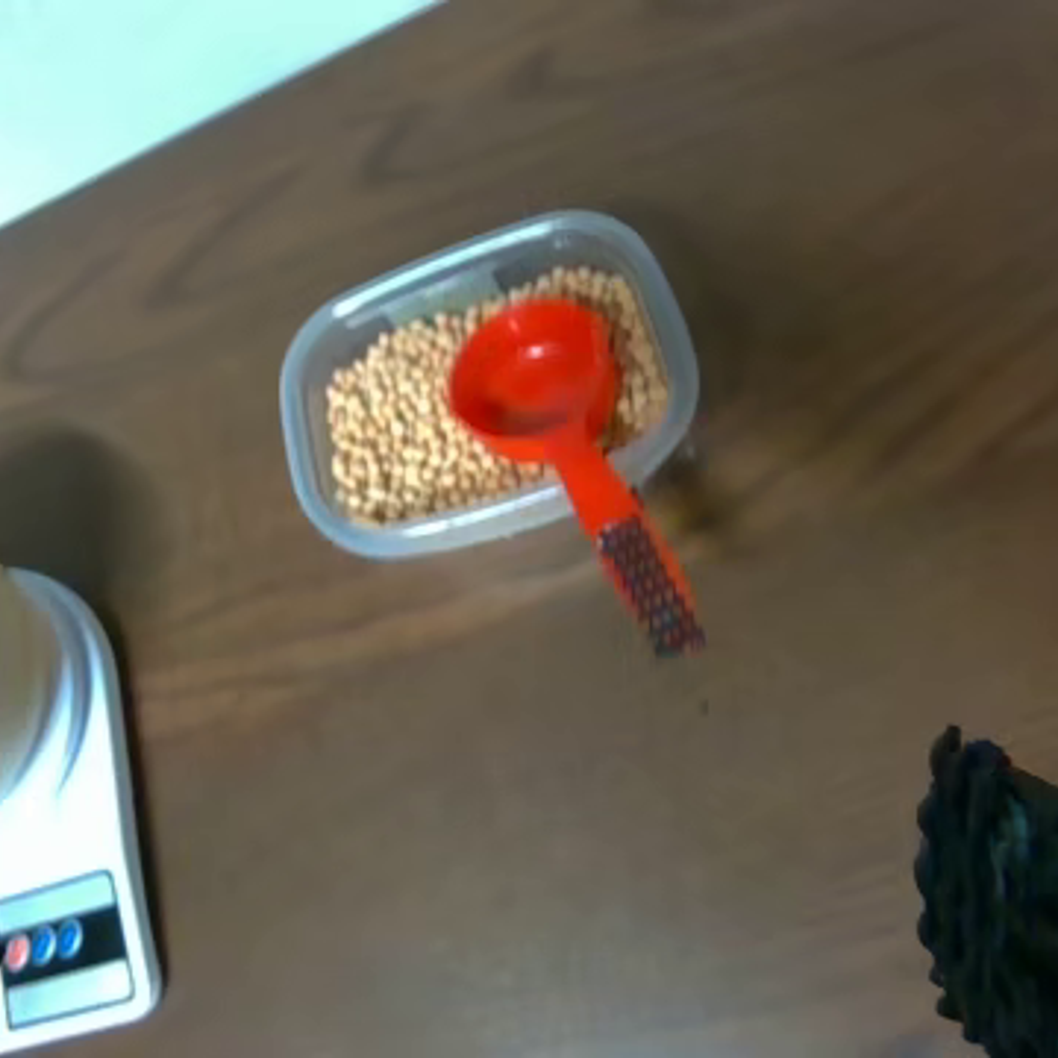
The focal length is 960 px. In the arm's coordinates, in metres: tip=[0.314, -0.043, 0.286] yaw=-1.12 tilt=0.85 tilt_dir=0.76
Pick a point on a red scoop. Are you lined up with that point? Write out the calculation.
Red scoop: pixel (536, 377)
Spot straight below the gripper: (679, 892)
Offset right in the picture ≈ -0.033 m
Offset up in the picture ≈ 0.189 m
Picture right, in the arm's axes = (cos(yaw), sin(yaw)) = (cos(-1.12), sin(-1.12)) = (0.436, -0.900)
Picture up, in the arm's axes = (-sin(yaw), cos(yaw)) = (0.900, 0.436)
Move = offset right · picture right + offset up · picture up = -0.033 · (0.436, -0.900) + 0.189 · (0.900, 0.436) = (0.156, 0.112) m
Goal = tip + move = (0.314, -0.043) + (0.156, 0.112) = (0.470, 0.069) m
Length of the move = √(0.156² + 0.112²) = 0.192 m
Lined up (within 0.02 m)? 0.192 ≥ 0.02, so no
